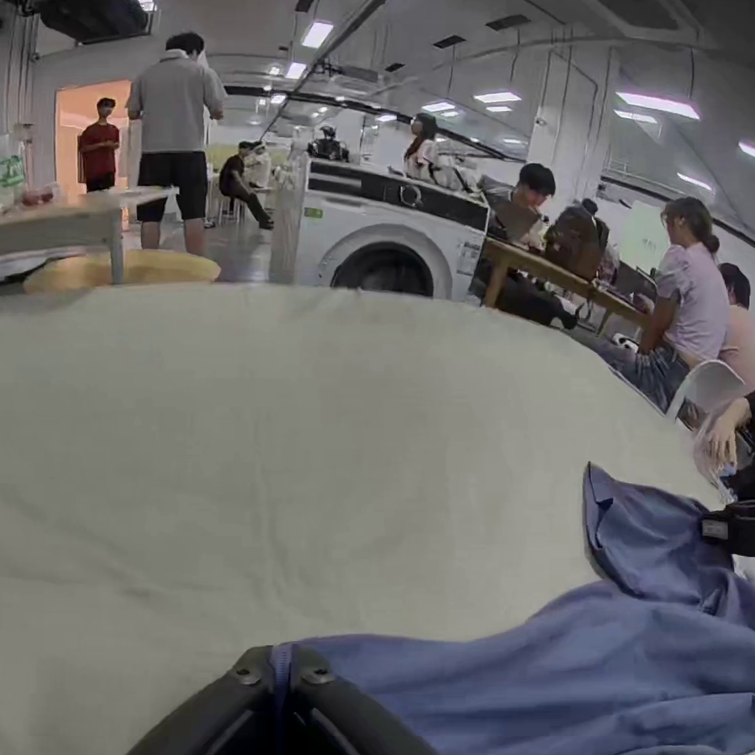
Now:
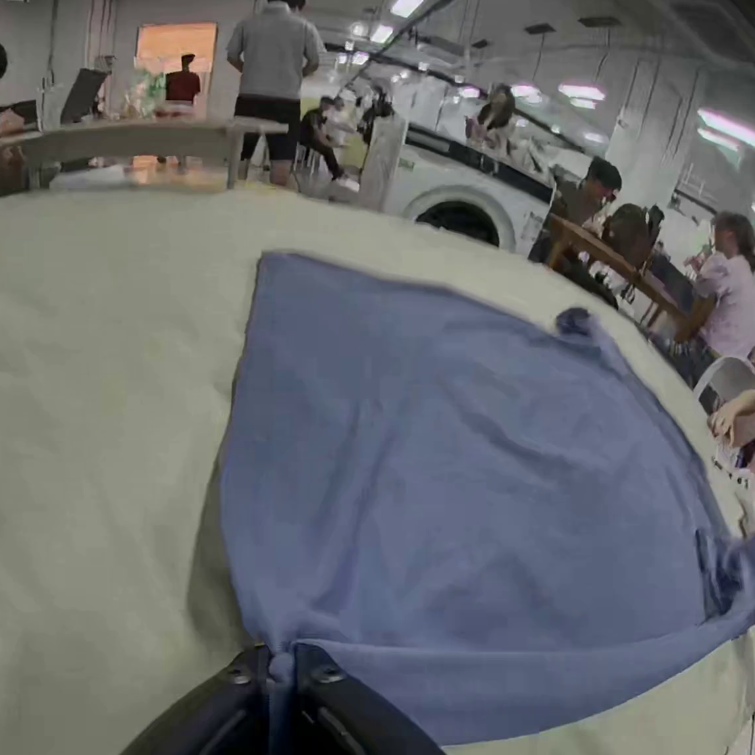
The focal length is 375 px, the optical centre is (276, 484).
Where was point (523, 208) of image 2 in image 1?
[456, 239]
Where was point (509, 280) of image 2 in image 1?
[454, 354]
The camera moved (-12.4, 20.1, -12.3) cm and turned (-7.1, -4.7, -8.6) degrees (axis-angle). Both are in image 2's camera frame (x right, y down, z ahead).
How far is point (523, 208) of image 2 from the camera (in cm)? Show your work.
In image 1: (456, 239)
Lens distortion: too large to triangulate
Depth ~ 86.5 cm
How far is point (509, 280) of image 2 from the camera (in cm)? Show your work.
In image 1: (454, 354)
Lens distortion: too large to triangulate
Depth ~ 60.0 cm
